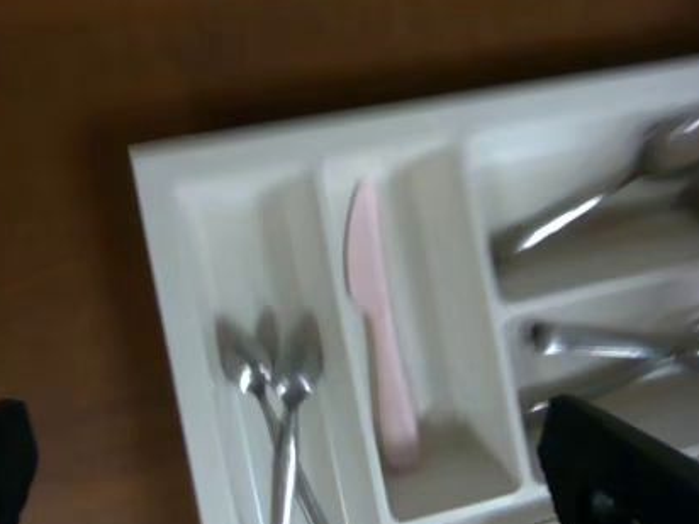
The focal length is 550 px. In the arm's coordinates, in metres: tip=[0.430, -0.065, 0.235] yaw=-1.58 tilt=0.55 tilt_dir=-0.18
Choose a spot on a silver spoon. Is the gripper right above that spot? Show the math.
Silver spoon: pixel (243, 355)
Spot straight below the gripper: (248, 320)
Gap right in the picture: about -0.003 m
Gap up in the picture: about -0.020 m
Picture right, in the arm's axes = (cos(yaw), sin(yaw)) = (cos(-1.58), sin(-1.58)) = (-0.009, -1.000)
Picture up, in the arm's axes = (-sin(yaw), cos(yaw)) = (1.000, -0.009)
Move = gap right * picture right + gap up * picture up = -0.003 * (-0.009, -1.000) + (-0.020) * (1.000, -0.009) = (-0.020, 0.003) m
Goal = tip + move = (0.430, -0.065) + (-0.020, 0.003) = (0.410, -0.062) m
Distance to move = sqrt((-0.020)^2 + 0.003^2) = 0.02022 m
Lined up (within 0.02 m)? 0.02022 >= 0.02, so no
